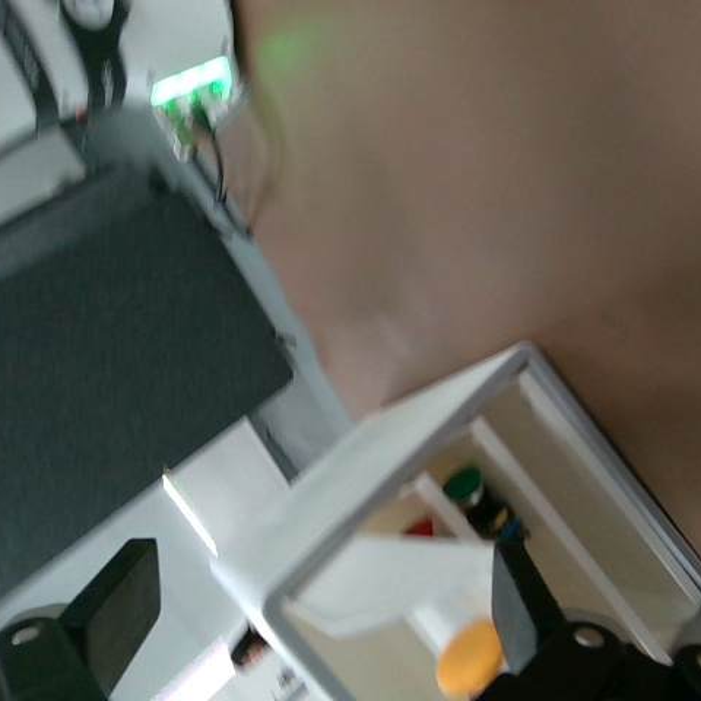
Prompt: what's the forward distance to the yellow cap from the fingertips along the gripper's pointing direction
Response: Around 92mm.

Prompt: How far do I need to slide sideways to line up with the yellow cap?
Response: 62mm to the right.

